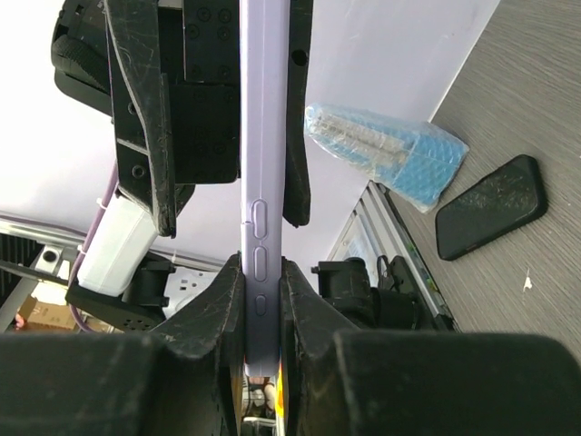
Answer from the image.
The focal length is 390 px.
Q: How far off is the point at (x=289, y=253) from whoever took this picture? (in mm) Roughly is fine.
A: 877 mm.
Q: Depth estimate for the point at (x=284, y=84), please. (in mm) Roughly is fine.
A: 108 mm.
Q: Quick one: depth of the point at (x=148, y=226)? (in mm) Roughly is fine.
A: 369 mm.
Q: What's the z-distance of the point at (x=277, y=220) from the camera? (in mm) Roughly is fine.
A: 115 mm.
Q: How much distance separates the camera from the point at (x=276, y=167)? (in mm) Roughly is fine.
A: 111 mm.
